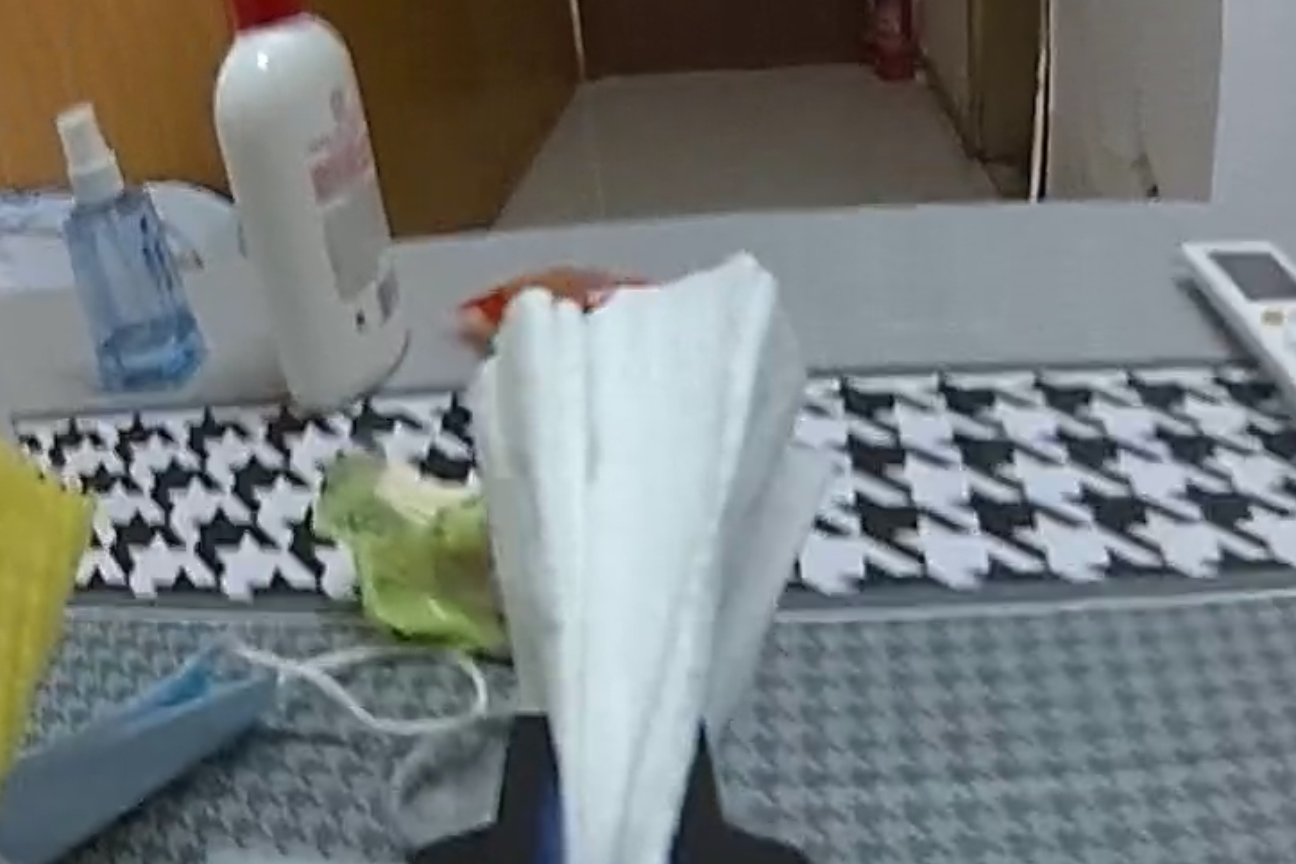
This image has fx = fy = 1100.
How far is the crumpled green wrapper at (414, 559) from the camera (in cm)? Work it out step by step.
Physical size ≈ 4.4 cm
Edges: (399, 639), (431, 477)
Apparent size = √((431 − 399)² + (639 − 477)²) = 165 px
Depth = focal length × physical size / apparent size = 1100 × 4.4 / 165 = 29.3 cm
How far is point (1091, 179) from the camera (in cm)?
169.6
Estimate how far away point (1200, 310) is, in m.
0.404
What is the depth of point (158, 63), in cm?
138.2
